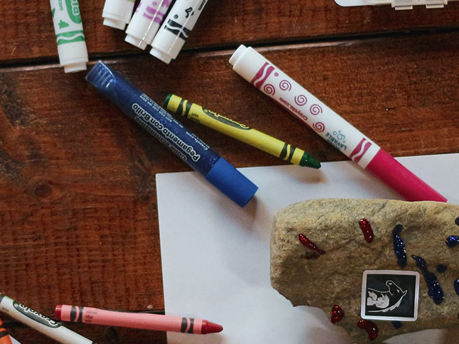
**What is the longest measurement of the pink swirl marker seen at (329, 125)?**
That's around 13.9cm.

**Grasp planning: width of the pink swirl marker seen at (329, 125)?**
Maybe 1.5cm.

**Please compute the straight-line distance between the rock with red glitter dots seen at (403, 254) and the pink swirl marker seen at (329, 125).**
roughly 8.1cm

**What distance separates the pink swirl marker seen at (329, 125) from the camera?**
It's about 64.4cm away.

